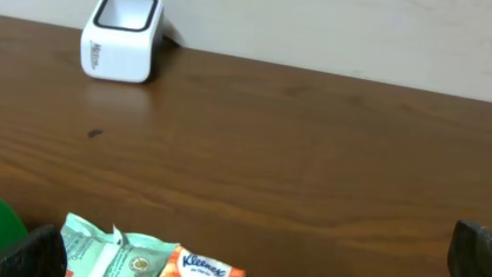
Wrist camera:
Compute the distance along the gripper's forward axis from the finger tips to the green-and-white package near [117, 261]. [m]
0.104
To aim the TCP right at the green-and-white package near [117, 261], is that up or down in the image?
down
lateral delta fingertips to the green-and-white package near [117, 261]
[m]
left by 0.083
